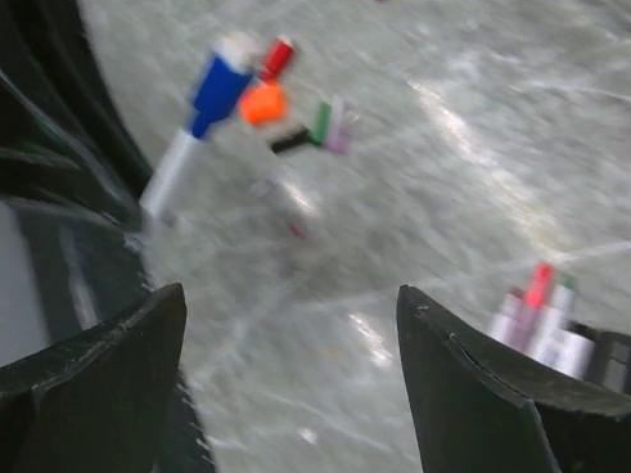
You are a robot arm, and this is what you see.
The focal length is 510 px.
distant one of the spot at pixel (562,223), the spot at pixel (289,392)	The spot at pixel (289,392)
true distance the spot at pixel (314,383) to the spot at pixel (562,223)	17.9 centimetres
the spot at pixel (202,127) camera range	17.3 centimetres
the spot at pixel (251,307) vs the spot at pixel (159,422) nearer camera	The spot at pixel (159,422)
